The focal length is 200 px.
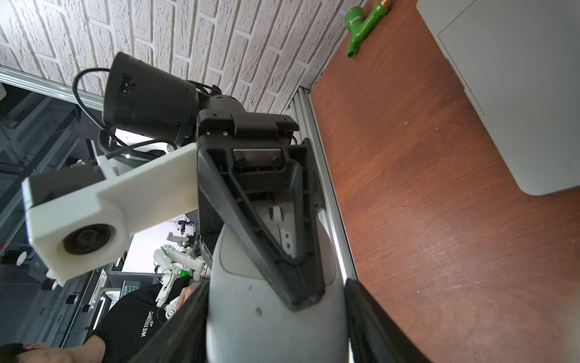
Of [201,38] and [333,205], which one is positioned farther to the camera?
[201,38]

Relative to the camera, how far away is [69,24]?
0.53 m

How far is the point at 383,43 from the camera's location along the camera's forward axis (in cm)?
36.4

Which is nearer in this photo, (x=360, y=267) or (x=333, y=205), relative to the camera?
(x=360, y=267)

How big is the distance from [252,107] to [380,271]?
0.60 m

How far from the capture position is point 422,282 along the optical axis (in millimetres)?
243

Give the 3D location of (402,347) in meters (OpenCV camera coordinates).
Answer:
(0.037, 0.047, 0.061)

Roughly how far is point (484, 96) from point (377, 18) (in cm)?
26.1

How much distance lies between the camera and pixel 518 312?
174mm

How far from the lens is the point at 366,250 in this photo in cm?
32.2

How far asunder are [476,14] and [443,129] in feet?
0.41

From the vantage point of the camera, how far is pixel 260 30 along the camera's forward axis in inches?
20.95

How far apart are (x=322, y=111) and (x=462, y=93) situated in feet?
0.99

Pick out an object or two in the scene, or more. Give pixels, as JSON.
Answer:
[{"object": "person", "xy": [131, 327]}, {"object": "mouse", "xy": [266, 330]}]

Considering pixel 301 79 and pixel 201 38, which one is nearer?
pixel 201 38

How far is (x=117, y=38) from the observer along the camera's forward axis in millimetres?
552

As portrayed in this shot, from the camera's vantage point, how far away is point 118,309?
80.2 cm

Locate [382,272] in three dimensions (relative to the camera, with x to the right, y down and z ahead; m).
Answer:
(0.145, 0.125, 0.292)
